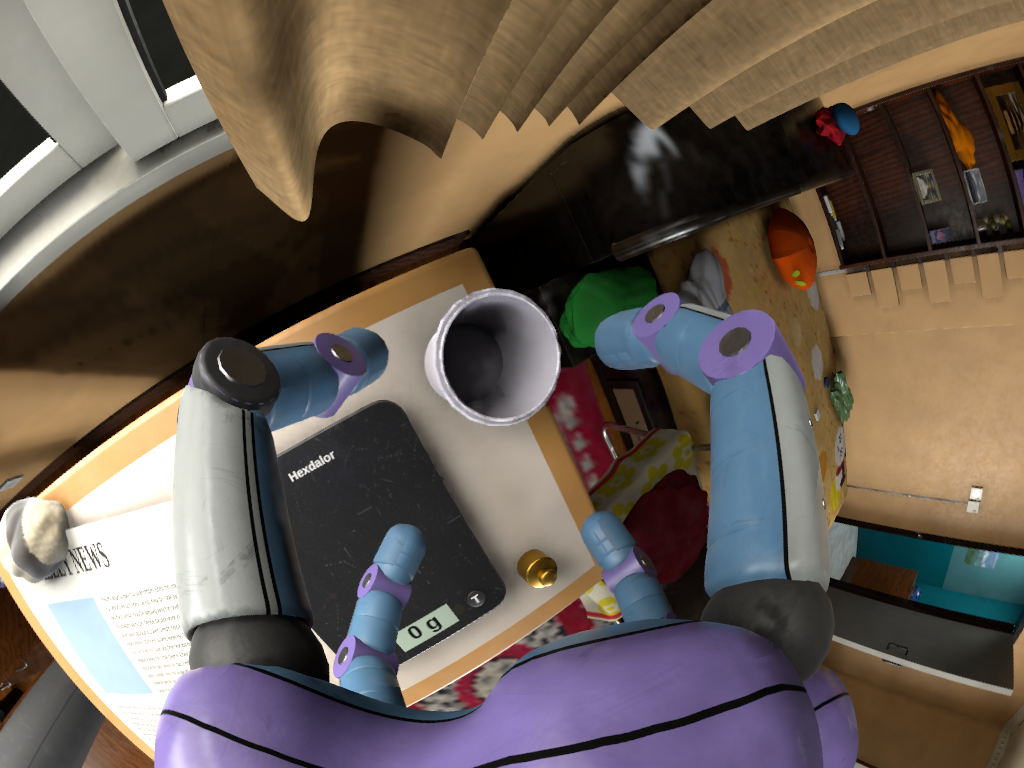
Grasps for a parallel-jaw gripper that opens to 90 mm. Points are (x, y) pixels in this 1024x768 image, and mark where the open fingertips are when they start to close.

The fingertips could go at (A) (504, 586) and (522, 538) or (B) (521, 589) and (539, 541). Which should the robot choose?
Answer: B

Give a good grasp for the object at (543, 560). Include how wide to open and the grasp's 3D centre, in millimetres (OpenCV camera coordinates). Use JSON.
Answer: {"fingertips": [[515, 586], [552, 545]], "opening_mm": 54, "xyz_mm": [21, 176, 354]}

